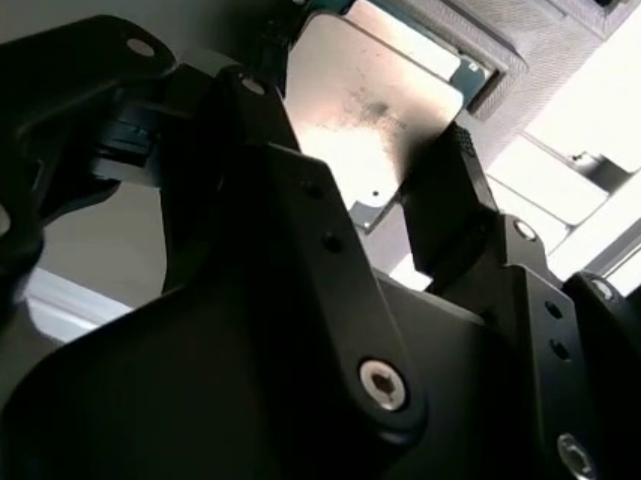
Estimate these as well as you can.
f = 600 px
Prompt: nearer the camera? the cpu at 365,105 or pixel 204,347
Answer in a sentence.
Response: Depth-wise, of the cpu at 365,105 and pixel 204,347, the nearer is pixel 204,347.

Prompt: How far does pixel 14,348 sit from pixel 472,260? (Unit: inches) Answer in a sentence.
Response: Measured point to point, pixel 472,260 and pixel 14,348 are 3.7 in apart.

Prompt: Find the depth of pixel 155,221. (Unit: inches) Tell me briefly.
Response: By my estimate, pixel 155,221 is 7.0 in from the camera.

Prompt: the depth at pixel 472,260? (Unit: inches) Answer in a sentence.
Response: Relative to the camera, pixel 472,260 sits at a depth of 5.1 in.

Prompt: Checking: how far is pixel 388,180 from my camera right now? (Unit: inches) Tell me briefly.
Response: The distance between the lens and pixel 388,180 is 6.3 in.

